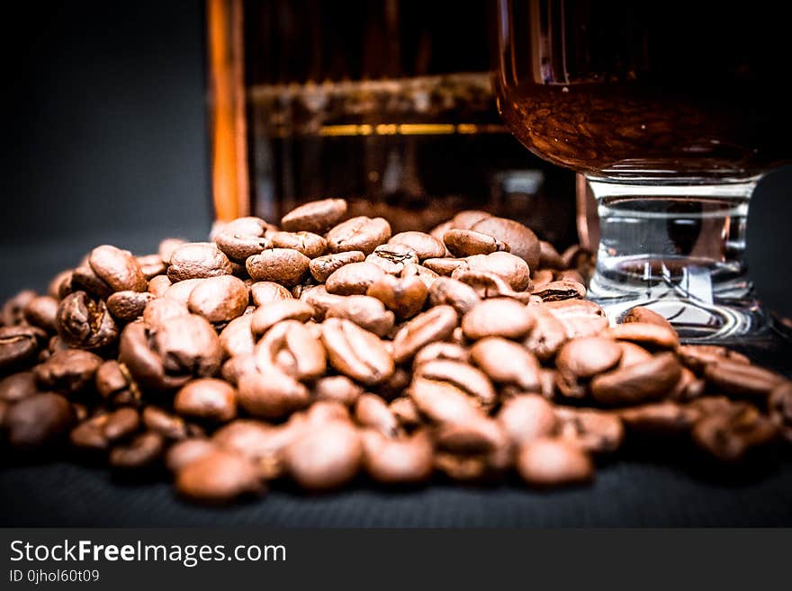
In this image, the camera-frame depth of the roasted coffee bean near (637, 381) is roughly 5.6 in.
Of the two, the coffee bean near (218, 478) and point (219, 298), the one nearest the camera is the coffee bean near (218, 478).
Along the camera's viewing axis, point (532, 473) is 5.1 in out.
